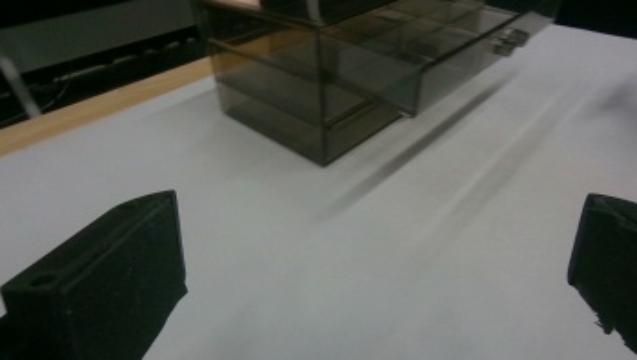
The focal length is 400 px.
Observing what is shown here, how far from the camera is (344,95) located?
11.31 inches

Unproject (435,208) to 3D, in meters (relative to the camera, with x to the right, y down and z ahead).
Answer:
(0.081, 0.019, 0.268)

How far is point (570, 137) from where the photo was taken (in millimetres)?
328

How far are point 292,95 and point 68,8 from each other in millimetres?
1453

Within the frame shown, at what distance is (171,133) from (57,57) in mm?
1355

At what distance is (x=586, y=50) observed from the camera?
0.471 metres

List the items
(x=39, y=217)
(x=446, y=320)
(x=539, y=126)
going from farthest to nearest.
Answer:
(x=539, y=126) → (x=39, y=217) → (x=446, y=320)

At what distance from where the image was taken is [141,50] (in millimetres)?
1704

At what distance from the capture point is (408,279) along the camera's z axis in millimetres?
223

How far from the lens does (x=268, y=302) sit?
0.217m

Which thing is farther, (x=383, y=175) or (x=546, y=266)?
(x=383, y=175)

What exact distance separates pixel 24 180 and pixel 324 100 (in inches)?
9.48

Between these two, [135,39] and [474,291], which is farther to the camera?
[135,39]

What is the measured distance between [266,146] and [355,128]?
0.077 metres

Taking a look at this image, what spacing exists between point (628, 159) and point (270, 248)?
0.288m

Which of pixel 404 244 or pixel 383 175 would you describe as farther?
pixel 383 175

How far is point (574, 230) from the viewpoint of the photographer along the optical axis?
24.5cm

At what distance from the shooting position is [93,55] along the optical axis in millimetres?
1567

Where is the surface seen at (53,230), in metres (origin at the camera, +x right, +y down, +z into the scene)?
(-0.176, 0.033, 0.270)

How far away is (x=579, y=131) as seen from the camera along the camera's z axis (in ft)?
1.095

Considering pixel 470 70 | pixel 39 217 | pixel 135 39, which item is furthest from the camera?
pixel 135 39

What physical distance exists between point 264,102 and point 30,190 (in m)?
0.187

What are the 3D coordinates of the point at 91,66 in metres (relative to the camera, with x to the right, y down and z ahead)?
(-0.883, -0.445, 1.597)
